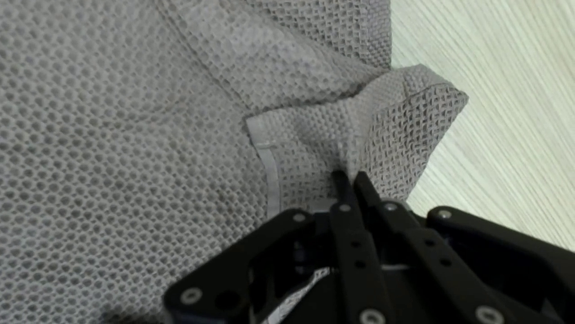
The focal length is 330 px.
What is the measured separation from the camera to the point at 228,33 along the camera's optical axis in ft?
0.521

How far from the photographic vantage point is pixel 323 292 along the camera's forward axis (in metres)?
0.085

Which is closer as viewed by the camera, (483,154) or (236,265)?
(236,265)

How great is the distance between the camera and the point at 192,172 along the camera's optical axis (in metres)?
0.173

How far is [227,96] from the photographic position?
170 mm

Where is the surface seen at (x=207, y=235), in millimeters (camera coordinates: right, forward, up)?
(-46, 181, -42)

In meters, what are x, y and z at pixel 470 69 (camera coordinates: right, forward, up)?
(0.122, 0.223, 0.060)

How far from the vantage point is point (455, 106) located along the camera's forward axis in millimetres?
190

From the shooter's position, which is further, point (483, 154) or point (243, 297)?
point (483, 154)

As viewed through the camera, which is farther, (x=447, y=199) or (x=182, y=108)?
(x=447, y=199)

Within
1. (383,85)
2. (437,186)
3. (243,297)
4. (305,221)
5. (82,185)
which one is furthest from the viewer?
(437,186)

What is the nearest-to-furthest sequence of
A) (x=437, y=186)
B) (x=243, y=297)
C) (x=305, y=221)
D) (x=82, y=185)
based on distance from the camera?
(x=243, y=297), (x=305, y=221), (x=82, y=185), (x=437, y=186)

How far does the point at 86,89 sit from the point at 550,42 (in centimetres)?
29.2

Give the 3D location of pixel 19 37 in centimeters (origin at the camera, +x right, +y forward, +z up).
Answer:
(-12.1, 14.6, 5.4)

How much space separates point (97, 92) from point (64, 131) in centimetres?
2.5

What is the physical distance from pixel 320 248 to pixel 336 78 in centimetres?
8.8

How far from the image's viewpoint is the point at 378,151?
190mm

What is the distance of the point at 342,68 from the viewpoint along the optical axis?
171 millimetres

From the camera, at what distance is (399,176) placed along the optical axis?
197 mm

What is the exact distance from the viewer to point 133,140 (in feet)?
0.535

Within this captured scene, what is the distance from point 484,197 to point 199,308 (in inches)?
9.13

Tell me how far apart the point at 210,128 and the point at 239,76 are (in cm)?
3.1

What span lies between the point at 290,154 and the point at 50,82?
0.389 feet
